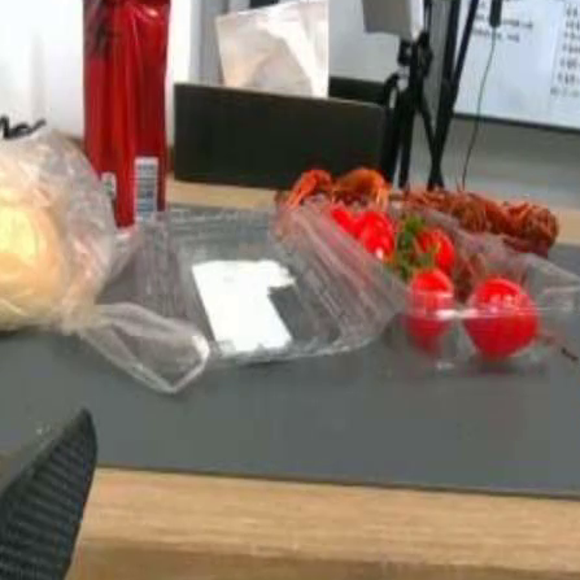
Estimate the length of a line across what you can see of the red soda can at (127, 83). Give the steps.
Real size ~ 5.2 cm
Edges: (84, 83), (165, 83)
Size in pixels = 165 - 84 = 81 px
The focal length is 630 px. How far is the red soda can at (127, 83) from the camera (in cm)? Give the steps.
Distance from the camera = focal length * real size / size in pixels = 630 * 5.2 / 81 = 40.4 cm
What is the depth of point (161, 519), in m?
0.182
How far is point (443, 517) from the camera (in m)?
0.195
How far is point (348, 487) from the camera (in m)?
0.204
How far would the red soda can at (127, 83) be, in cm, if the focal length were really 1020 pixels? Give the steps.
Distance from the camera = focal length * real size / size in pixels = 1020 * 5.2 / 81 = 65.5 cm
